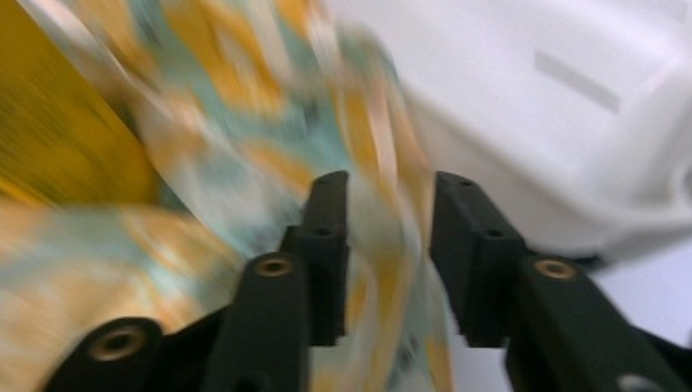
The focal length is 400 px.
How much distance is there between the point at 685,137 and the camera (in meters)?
0.128

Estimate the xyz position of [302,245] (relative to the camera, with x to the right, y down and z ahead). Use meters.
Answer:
(-0.008, 0.009, 0.073)

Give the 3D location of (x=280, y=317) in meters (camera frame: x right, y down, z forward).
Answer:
(-0.010, 0.018, 0.059)

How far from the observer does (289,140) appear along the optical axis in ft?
0.421

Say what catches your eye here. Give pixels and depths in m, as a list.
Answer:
- yellow box [32, 107]: 0.110 m
- cloth [385, 146]: 0.125 m

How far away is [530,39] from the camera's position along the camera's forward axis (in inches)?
6.26

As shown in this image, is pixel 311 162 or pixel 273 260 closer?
pixel 273 260

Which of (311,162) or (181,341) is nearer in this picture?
(181,341)

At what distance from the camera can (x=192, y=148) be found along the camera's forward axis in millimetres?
129

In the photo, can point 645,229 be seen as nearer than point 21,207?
Yes

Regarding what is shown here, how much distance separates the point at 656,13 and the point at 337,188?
0.169 m

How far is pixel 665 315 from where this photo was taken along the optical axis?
0.483 feet

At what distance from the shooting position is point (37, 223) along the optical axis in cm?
10.2

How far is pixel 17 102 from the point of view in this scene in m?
0.106

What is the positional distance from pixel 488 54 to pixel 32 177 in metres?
0.160

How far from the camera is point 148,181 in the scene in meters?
0.157

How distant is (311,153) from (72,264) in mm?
69

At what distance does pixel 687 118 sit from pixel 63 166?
0.206 meters
